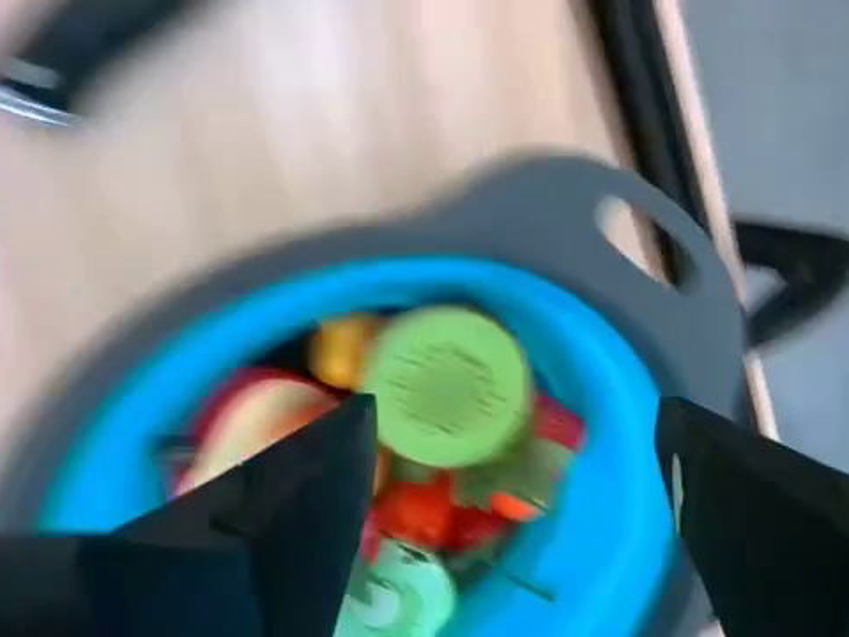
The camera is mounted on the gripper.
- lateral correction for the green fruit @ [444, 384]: Left.
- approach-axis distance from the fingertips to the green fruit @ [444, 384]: 4.6 cm.
